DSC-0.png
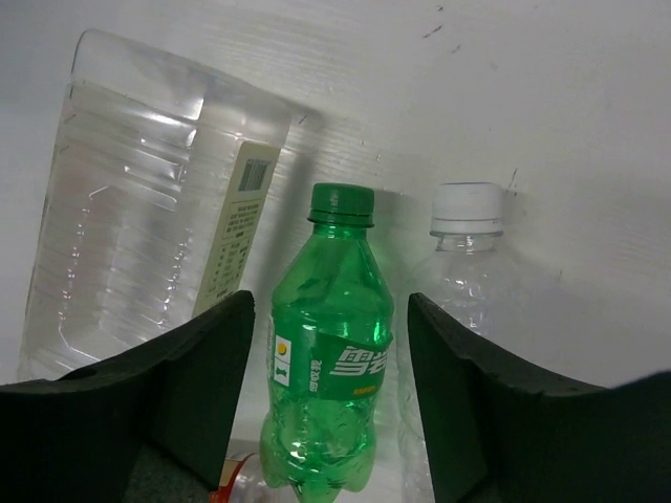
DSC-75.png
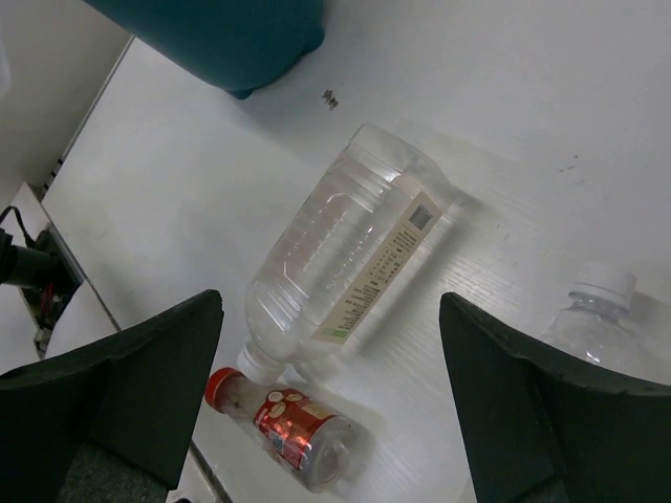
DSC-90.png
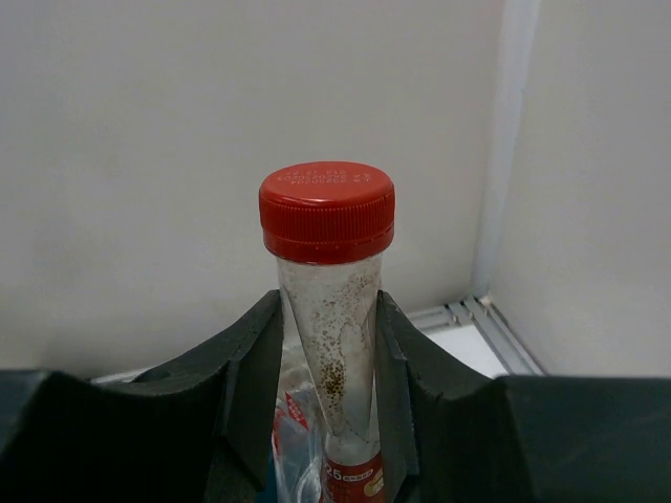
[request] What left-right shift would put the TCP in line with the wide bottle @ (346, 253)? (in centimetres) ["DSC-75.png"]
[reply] The left/right gap between the gripper fingers and the wide bottle @ (346, 253) measures 0.6cm right.
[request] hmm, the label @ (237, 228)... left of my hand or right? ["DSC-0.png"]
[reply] Relative to the end effector, the label @ (237, 228) falls on the left.
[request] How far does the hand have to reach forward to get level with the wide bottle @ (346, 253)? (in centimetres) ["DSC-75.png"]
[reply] Measured along the approach axis, the fingertips are short of the wide bottle @ (346, 253) by 11.2cm.
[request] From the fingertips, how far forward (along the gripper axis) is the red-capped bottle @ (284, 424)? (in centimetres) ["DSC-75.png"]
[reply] The approach-axis offset between the TCP and the red-capped bottle @ (284, 424) is 1.7cm.
